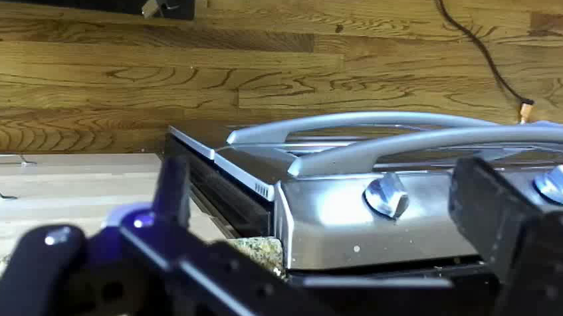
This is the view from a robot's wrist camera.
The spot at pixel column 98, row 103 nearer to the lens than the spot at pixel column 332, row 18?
Yes.
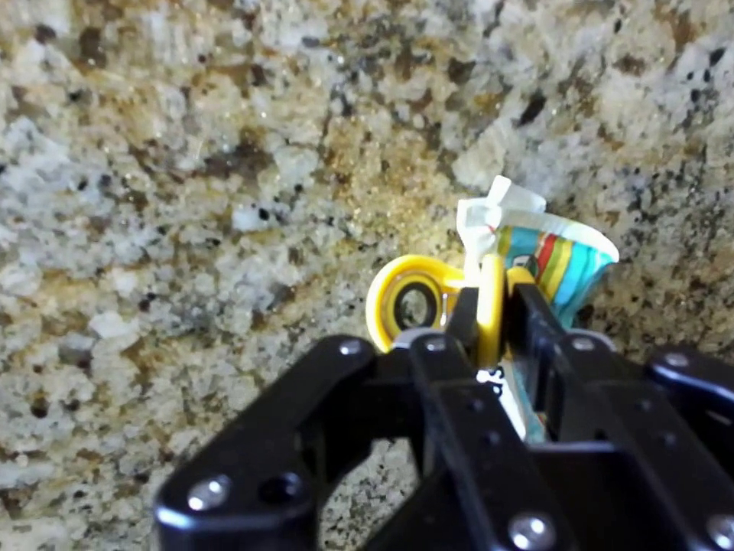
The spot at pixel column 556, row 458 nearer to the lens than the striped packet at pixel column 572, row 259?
Yes.
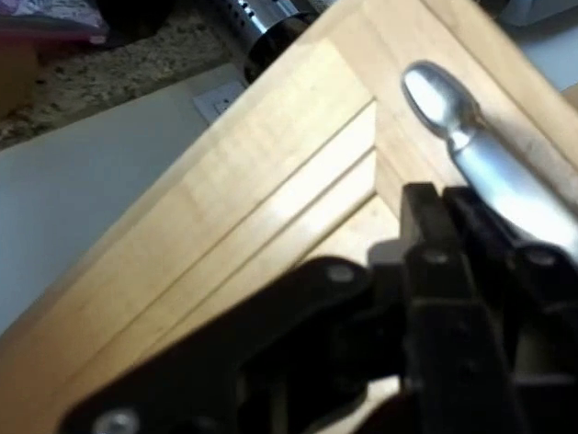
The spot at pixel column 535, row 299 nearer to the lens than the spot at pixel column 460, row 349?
No.
